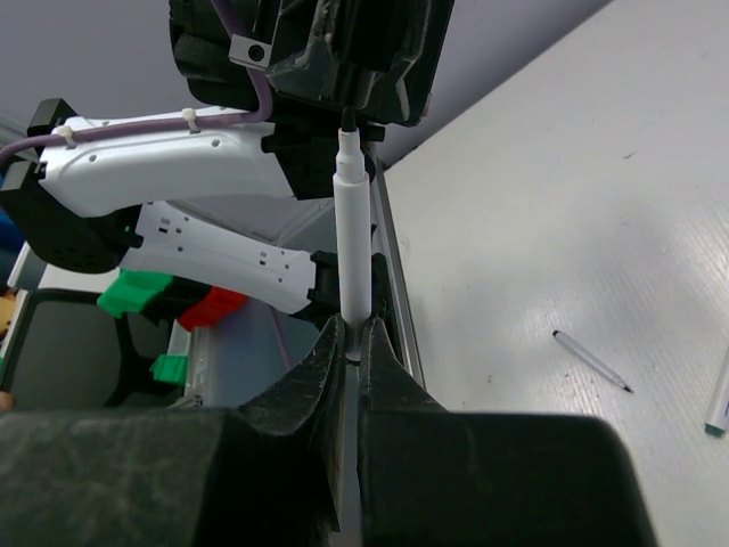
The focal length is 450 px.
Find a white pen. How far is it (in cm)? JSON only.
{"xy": [560, 336], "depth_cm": 45.5}
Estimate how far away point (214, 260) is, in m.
0.45
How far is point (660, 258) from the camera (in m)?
0.42
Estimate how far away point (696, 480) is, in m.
0.35
